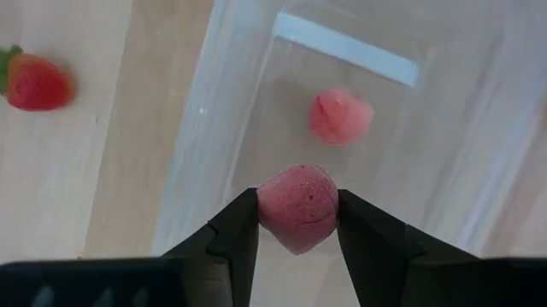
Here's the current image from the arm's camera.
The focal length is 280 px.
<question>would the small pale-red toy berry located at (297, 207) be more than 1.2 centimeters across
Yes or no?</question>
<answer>Yes.</answer>
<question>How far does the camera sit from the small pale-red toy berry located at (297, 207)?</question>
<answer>About 9.1 centimeters.</answer>
